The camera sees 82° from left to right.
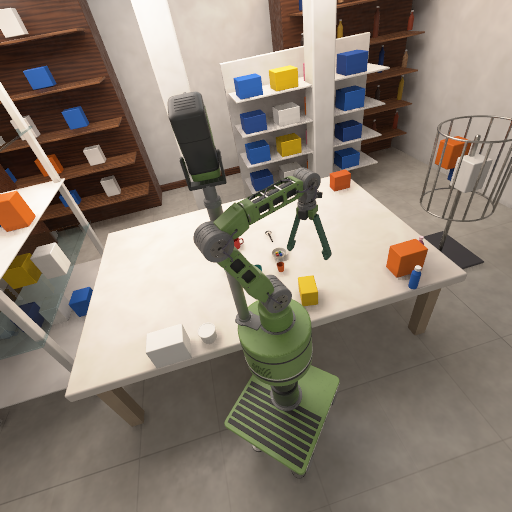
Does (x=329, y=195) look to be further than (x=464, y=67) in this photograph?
No

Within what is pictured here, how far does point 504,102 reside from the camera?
3.359 metres

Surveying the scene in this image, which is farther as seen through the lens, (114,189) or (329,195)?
(114,189)

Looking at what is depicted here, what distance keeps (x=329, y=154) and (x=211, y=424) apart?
137.50 inches

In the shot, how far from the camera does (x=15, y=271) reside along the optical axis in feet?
7.728

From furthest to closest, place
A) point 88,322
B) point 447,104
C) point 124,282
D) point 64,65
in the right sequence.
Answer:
1. point 447,104
2. point 64,65
3. point 124,282
4. point 88,322

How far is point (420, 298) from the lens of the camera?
229.6cm

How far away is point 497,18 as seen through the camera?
10.482 ft

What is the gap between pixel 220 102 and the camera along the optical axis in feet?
16.378

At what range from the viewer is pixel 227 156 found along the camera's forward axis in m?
5.584

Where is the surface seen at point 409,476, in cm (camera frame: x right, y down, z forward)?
(96.1, 138.0, 182.1)

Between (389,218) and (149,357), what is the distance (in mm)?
2199

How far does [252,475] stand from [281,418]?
1.948ft

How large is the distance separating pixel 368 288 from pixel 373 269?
0.198 m

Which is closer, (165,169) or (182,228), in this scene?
(182,228)

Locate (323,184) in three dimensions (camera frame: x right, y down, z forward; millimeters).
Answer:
(742, -786, 3199)

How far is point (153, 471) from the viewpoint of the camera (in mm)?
2047

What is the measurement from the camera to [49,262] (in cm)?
239.2

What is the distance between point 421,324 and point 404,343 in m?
0.217

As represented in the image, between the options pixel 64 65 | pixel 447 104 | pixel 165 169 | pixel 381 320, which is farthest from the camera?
pixel 165 169

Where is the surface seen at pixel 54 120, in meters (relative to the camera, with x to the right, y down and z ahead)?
(-2.741, -1.843, 3.956)

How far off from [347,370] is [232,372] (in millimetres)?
967

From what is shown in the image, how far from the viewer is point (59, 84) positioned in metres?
3.739
